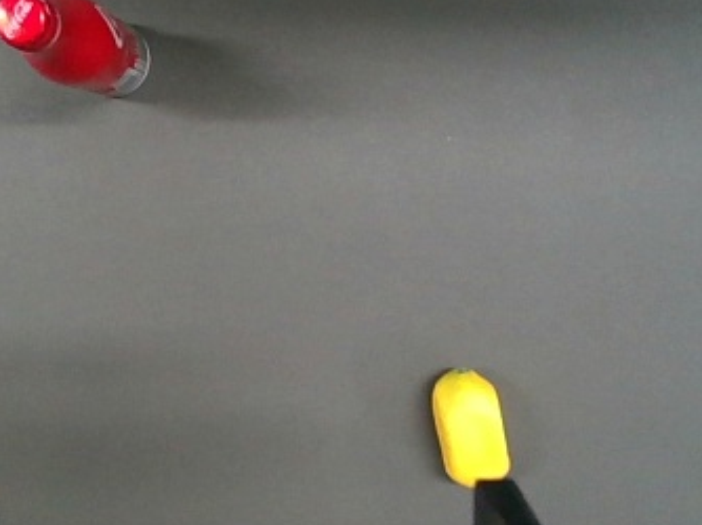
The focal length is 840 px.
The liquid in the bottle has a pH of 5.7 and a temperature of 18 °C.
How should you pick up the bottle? I should grip it firmly but gently around its body, without squeezing too hard, and keep it steady as I lift.
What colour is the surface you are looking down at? Grey
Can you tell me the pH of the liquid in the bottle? The liquid in the bottle has a pH of 5.7.
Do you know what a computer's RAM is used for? RAM temporarily holds the data and programs that a computer is actively using.
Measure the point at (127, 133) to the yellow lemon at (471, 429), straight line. Approximately 322 mm.
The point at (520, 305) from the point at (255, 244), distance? Somewhere around 200 mm.
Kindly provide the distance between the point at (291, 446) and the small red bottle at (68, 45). It's about 346 mm.
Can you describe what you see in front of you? I see a plain grey surface with a red bottle in the top left corner and a yellow, fruit-like object near the bottom, next to a dark gripper tip.
